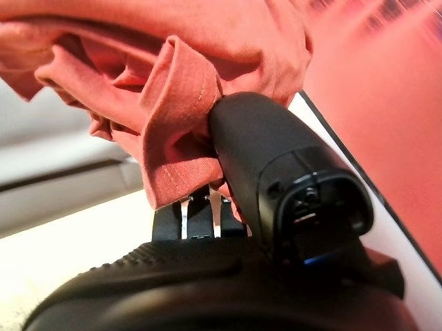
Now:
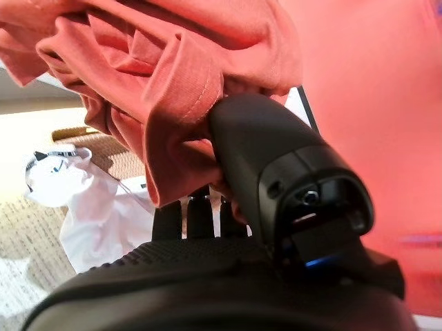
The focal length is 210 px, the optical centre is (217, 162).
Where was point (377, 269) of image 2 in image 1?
on the gripper
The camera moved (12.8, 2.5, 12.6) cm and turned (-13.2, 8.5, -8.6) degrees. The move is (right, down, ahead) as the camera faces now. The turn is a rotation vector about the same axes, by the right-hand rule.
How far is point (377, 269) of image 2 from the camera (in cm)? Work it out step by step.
Match in image 1: it moves with the camera, so can't triangulate
Depth by eye: about 5.1 cm
